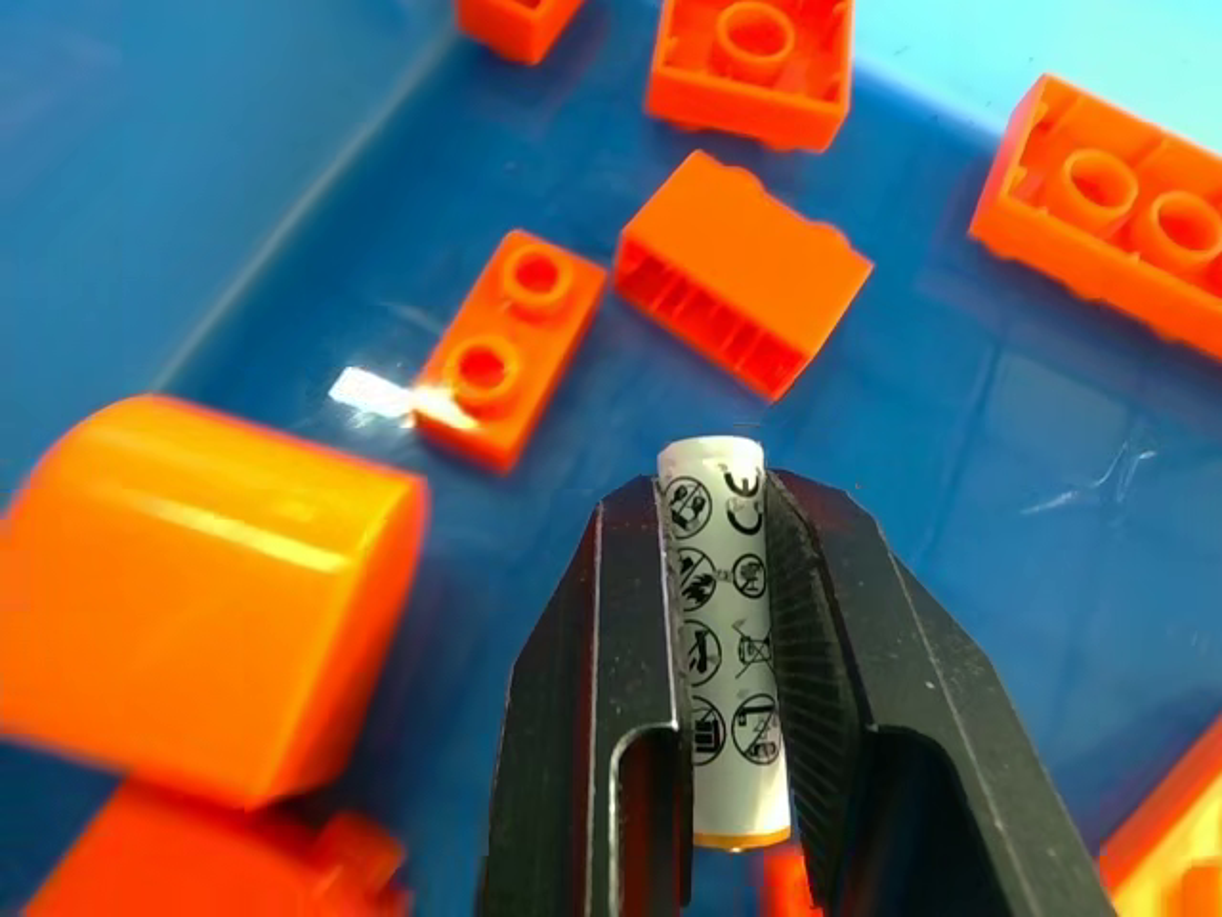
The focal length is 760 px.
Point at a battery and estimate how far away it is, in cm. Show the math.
Pixel: (722, 642)
Edges: (709, 438), (740, 848)
Span in the image = √((740 − 709)² + (848 − 438)²) = 411 px
Physical span ≈ 4.8 cm
Distance from the camera = focal length × physical span ÷ span in the image = 760 × 4.8 ÷ 411 = 8.9 cm
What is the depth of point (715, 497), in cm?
9.3
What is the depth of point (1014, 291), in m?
0.14
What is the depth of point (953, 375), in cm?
12.9
